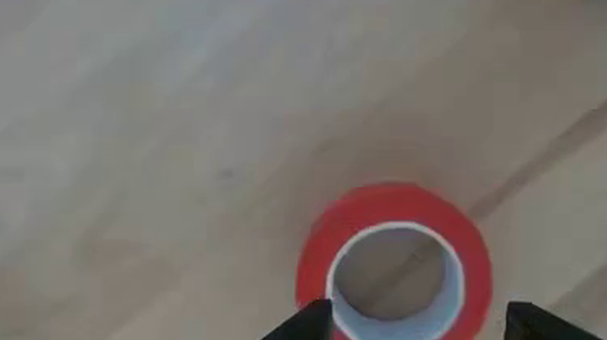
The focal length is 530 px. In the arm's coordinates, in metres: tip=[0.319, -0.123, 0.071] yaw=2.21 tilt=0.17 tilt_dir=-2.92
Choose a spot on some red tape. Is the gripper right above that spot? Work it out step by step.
Red tape: pixel (394, 275)
Where the gripper would land: (381, 238)
Error right in the picture ≈ 0.005 m
Error up in the picture ≈ -0.014 m
Picture right, in the arm's axes = (cos(yaw), sin(yaw)) = (cos(2.21), sin(2.21)) = (-0.597, 0.803)
Picture up, in the arm's axes = (-sin(yaw), cos(yaw)) = (-0.803, -0.597)
Move = error right * picture right + error up * picture up = 0.005 * (-0.597, 0.803) + (-0.014) * (-0.803, -0.597) = (0.008, 0.012) m
Goal = tip + move = (0.319, -0.123) + (0.008, 0.012) = (0.327, -0.111) m
Distance to move = sqrt(0.008^2 + 0.012^2) = 0.014 m
Lined up (within 0.02 m)? 0.014 < 0.02, so yes
